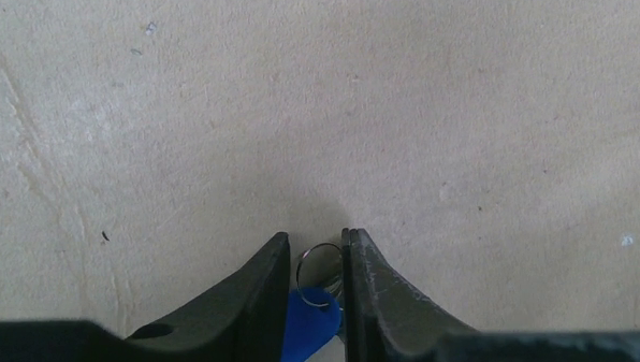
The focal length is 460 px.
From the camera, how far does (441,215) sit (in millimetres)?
161

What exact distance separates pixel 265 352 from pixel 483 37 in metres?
0.122

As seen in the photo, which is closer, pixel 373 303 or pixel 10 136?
pixel 373 303

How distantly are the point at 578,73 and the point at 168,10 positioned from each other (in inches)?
5.57

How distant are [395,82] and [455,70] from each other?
0.072 feet

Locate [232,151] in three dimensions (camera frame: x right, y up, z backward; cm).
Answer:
(-2.7, 0.9, -14.6)

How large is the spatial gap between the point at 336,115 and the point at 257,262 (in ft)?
0.194

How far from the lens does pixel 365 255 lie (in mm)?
117

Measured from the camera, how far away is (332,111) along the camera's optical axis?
0.149 metres

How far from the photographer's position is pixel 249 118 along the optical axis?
0.145 m

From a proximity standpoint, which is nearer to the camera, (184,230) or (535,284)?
(184,230)

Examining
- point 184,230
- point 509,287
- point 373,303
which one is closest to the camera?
point 373,303

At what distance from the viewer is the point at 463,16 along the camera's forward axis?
0.493 ft

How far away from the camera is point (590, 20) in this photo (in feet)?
0.518

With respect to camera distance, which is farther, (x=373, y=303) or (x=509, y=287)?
(x=509, y=287)

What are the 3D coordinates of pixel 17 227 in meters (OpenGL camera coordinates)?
(-0.088, -0.013, -0.140)

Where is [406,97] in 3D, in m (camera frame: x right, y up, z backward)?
(0.029, 0.028, -0.152)

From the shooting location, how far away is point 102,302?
147 millimetres

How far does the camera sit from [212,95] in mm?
142

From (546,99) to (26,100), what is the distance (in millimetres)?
167

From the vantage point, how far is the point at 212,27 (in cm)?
13.9

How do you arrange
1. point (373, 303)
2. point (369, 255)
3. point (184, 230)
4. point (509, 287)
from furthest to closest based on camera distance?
point (509, 287)
point (184, 230)
point (369, 255)
point (373, 303)

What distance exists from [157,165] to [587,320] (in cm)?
17.1
